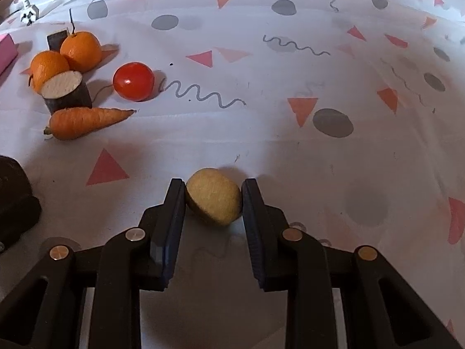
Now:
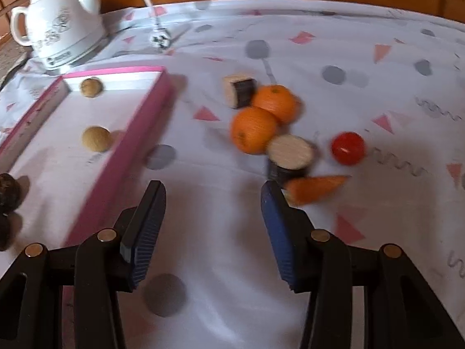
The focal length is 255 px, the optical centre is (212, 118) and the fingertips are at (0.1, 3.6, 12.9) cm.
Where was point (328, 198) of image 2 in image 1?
[98, 133]
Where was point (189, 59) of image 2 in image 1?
[40, 27]
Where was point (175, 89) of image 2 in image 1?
[19, 53]
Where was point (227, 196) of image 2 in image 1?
[14, 134]
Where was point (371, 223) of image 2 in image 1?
[139, 160]
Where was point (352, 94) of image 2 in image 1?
[178, 36]
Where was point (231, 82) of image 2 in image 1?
[47, 36]
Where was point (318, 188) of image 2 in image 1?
[81, 120]
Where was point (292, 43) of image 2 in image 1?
out of view
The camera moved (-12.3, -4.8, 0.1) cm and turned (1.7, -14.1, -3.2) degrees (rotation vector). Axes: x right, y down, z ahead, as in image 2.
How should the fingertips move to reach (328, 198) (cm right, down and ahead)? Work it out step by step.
In image 1: (98, 133)
Lens distortion: too large to triangulate
Estimated depth ~ 17.1 cm
Right of the camera ~ 8.7 cm
Down from the camera ~ 6.1 cm
Offset = (right, down, depth) - fingertips = (8.7, 6.1, 17.1) - (0.1, 3.6, 12.9) = (8.6, 2.5, 4.2) cm
Between the fingers? no
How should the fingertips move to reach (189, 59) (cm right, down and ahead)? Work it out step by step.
In image 1: (40, 27)
Lens distortion: too large to triangulate
Estimated depth ~ 31.5 cm
Right of the camera = (x - centre x) * depth / focal length = (189 - 212) * 31.5 / 255 = -2.8 cm
Down from the camera = (y - centre y) * depth / focal length = (59 - 118) * 31.5 / 255 = -7.3 cm
Offset = (right, down, depth) - fingertips = (-2.8, -7.3, 31.5) - (0.1, 3.6, 12.9) = (-2.9, -10.9, 18.6) cm
Between the fingers? no
